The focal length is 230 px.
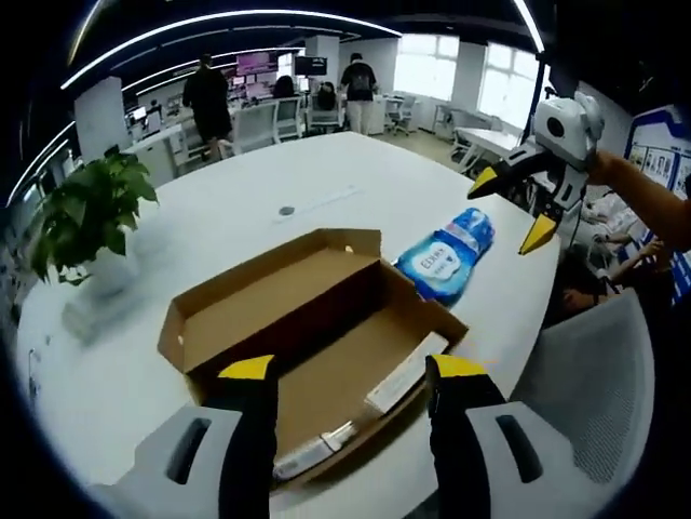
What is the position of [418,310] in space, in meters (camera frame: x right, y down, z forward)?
(0.086, 0.072, 0.291)

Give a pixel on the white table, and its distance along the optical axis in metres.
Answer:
(216, 215), 0.519 metres

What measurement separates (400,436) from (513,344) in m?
0.249

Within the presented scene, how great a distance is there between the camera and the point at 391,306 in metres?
0.334

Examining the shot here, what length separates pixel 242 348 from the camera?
0.694 feet

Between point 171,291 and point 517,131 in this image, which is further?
point 517,131

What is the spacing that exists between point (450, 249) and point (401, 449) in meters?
0.359

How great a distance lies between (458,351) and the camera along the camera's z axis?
0.302 metres

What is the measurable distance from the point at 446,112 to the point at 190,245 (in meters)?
5.248

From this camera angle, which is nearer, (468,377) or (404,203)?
(468,377)

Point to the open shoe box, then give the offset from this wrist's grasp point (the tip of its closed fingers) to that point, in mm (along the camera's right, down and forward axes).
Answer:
(313,324), offset (-48, 35, 154)

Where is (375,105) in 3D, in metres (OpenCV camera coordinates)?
(0.381, -2.688, 3.401)

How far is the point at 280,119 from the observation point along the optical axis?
7.007ft

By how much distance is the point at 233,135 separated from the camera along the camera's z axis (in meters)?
1.604

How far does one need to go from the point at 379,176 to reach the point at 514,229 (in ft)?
1.518

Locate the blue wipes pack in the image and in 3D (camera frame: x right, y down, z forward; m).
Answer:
(446,254), at (0.175, -0.005, 0.407)

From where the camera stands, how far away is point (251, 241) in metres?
0.453

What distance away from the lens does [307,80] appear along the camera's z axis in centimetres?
295.1

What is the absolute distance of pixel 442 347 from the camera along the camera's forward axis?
0.794 ft

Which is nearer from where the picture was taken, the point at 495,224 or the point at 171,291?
the point at 171,291
